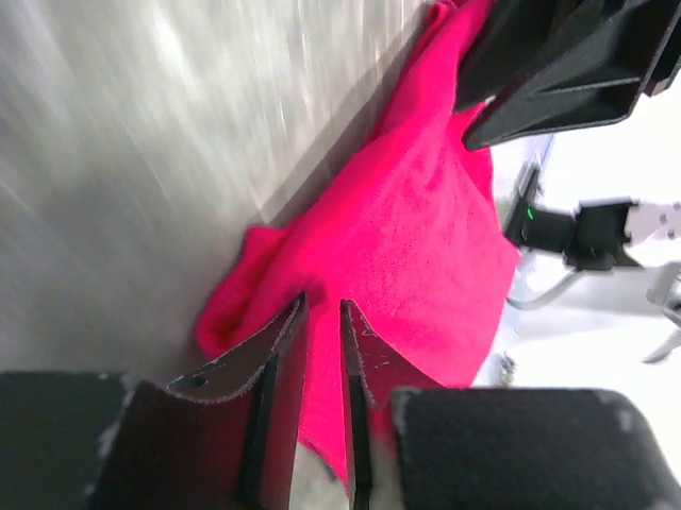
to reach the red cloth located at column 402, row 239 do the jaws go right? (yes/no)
Yes
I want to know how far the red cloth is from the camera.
Around 20 centimetres
